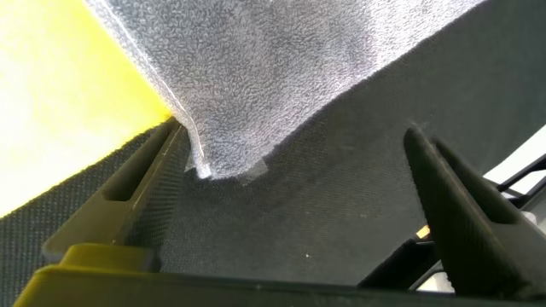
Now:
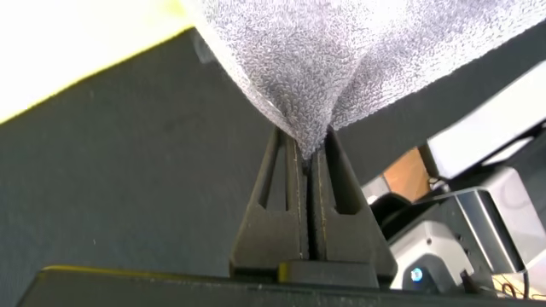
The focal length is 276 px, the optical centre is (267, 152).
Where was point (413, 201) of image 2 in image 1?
[418, 241]
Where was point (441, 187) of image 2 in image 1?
hidden
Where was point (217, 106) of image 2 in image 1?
[206, 236]
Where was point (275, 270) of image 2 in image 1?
on the gripper
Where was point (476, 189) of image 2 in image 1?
hidden
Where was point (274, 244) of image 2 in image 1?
on the gripper
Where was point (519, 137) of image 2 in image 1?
[535, 167]
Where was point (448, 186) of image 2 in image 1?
hidden
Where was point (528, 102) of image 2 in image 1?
out of view
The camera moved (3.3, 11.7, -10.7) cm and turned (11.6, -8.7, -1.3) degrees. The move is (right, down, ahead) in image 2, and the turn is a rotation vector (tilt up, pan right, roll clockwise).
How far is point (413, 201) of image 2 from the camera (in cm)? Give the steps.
Same point in image 1: (418, 241)
Lens distortion: small
Corrected for the turn = (418, 241) rotated by (-11.6, 8.7, 1.3) degrees = (494, 327)
Shift in y = 327 − 201 = 126 px
Pixels from centre = 327 − 152 = 175 px
Depth = (focal length × move down − pixels from centre × move ahead) / shift = (276 × 11.7 − 175 × (-10.7)) / 126 = (3229.2 − (-1872.5)) / 126 = 5101.7 / 126 = 40.5 cm
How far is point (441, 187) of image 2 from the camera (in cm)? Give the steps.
Same point in image 1: hidden, so can't triangulate
Depth ≈ 39.6 cm
